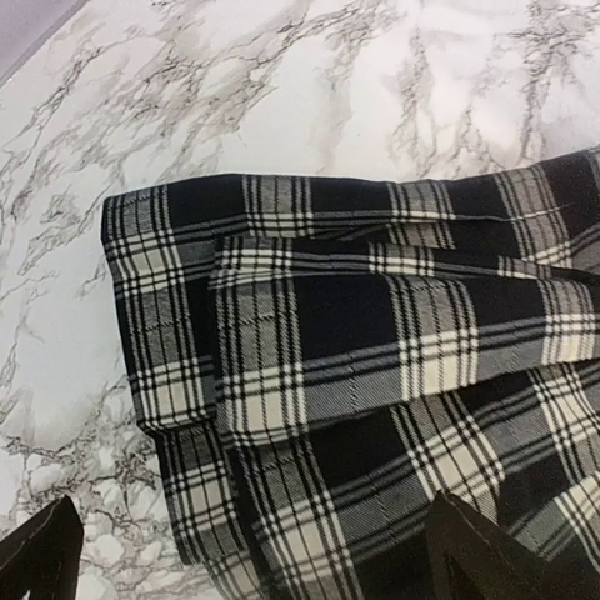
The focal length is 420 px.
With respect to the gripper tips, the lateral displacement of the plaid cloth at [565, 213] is 0.20 m right.
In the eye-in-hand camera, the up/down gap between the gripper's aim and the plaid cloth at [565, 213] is 0.05 m up.
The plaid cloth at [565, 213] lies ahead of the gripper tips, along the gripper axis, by 0.16 m.
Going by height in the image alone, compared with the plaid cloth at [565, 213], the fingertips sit lower.
